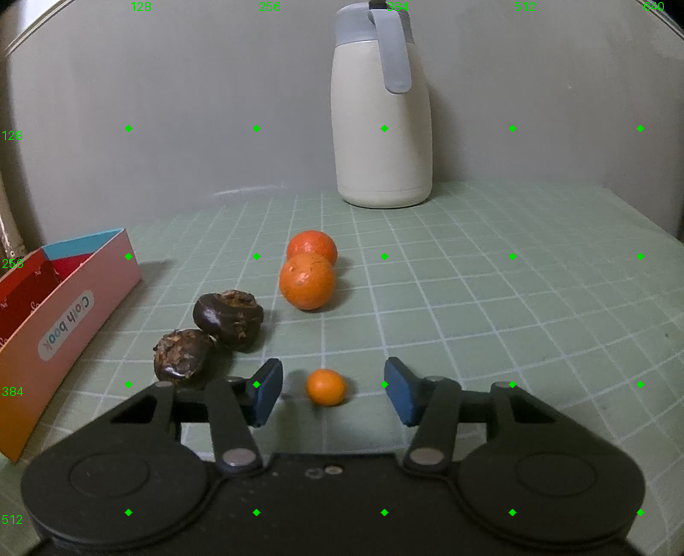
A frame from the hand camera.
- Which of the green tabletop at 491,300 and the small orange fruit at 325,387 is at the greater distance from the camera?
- the green tabletop
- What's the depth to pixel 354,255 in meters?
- roughly 0.300m
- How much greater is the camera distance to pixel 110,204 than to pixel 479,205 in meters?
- roughly 0.124m
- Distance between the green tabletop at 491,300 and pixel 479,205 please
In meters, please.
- roughly 0.222m
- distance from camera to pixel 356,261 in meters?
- roughly 0.289m
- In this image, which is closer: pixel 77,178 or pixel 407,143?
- pixel 407,143
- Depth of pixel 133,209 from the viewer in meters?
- roughly 0.524m
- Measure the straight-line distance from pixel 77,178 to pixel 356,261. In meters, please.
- roughly 0.629m
